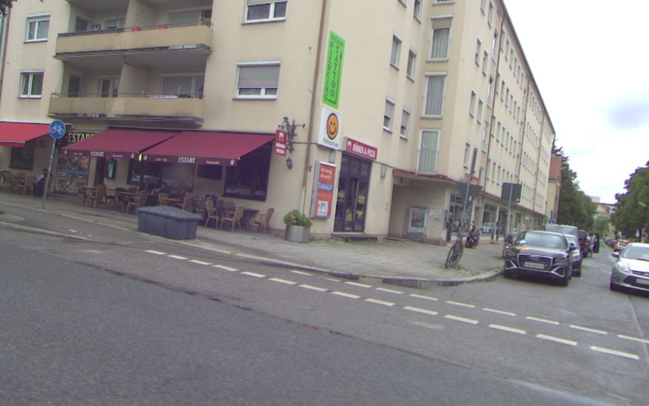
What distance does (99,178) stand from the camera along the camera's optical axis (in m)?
24.1

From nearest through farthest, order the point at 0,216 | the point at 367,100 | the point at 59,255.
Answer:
the point at 59,255 < the point at 0,216 < the point at 367,100

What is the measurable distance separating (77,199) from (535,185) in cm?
5100

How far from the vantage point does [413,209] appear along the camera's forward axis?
2671 cm

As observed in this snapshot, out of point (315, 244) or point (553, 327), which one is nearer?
point (553, 327)

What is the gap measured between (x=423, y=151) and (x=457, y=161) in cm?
202

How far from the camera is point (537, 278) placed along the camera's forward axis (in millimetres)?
17513

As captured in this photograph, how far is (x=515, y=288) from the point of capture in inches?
558

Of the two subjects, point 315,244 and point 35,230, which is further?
point 315,244

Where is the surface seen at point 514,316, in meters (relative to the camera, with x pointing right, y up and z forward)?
(3.32, -1.91, 9.67)

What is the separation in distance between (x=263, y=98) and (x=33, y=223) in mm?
8905

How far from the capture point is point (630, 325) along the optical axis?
33.7 ft

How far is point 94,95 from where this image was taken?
25754 mm

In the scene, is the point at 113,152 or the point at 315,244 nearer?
the point at 315,244

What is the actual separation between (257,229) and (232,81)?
5.49 meters

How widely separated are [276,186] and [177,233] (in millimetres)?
5547

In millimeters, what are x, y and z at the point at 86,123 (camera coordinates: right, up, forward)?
(-10815, 3456, 23980)

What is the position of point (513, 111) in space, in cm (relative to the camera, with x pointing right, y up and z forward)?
(1450, 676, 4229)

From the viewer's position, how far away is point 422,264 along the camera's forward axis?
1635cm

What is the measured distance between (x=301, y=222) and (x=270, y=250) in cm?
297

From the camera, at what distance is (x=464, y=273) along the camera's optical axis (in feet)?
52.0

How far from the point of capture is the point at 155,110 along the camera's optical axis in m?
21.4

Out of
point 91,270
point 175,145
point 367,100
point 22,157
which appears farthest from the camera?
point 22,157
